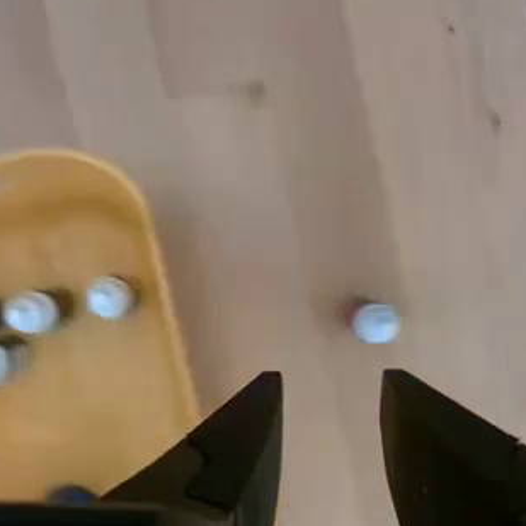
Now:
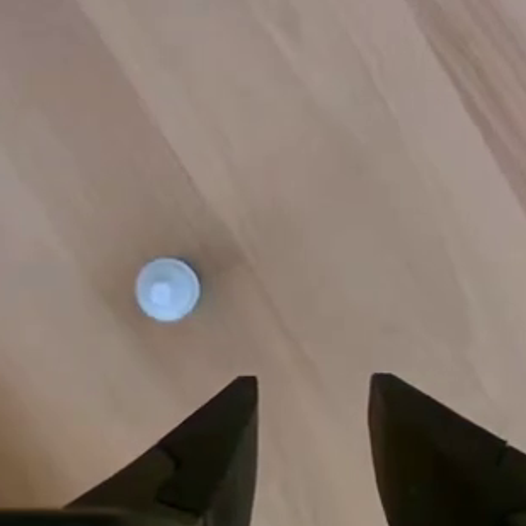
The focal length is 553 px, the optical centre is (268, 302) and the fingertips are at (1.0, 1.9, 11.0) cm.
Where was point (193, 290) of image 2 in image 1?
[396, 329]
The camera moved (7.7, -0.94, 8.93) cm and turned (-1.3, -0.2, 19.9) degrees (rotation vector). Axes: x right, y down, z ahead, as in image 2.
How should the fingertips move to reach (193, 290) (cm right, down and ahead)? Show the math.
Same point in image 1: (396, 329)
Lens distortion: small
Without the rotation = (396, 329) rotated by (1.3, 0.2, -19.9) degrees = (397, 271)
Parallax in x = 397 − 193 = 204 px
Pixels from centre = 397 − 268 = 129 px
Depth = (focal length × move right − pixels from centre × move ahead) / parallax = (553 × 7.7 − 129 × 8.93) / 204 = (4258.1 − 1151.97) / 204 = 3106.13 / 204 = 15.2 cm
Right of the camera = (x − centre x) × depth / focal length = (193 − 268) × 15.2 / 553 = -2.1 cm
Down from the camera = (y − centre y) × depth / focal length = (290 − 302) × 15.2 / 553 = -0.3 cm
Offset = (right, down, depth) − fingertips = (-2.1, -0.3, 15.2) − (1.0, 1.9, 11.0) = (-3.1, -2.2, 4.2) cm
Would closing now pinch that exact spot? no
